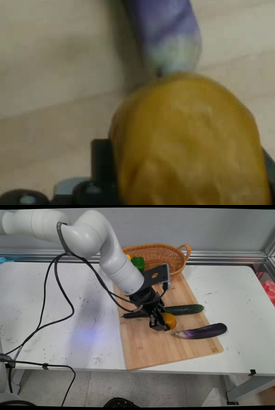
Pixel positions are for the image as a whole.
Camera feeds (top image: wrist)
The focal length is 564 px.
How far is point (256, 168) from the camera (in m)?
0.144
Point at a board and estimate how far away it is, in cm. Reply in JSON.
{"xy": [45, 77], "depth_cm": 27.6}
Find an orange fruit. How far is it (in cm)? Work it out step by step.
Position in the image: (192, 160)
Edges: (117, 180), (263, 157)
Span in pixels = sqrt((263 - 117)^2 + (180 - 157)^2) = 148 px
Real span ≈ 3.9 cm
Distance = focal length * real span / span in pixels = 564 * 3.9 / 148 = 14.9 cm
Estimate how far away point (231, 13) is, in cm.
28.9
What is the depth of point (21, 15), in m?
0.286
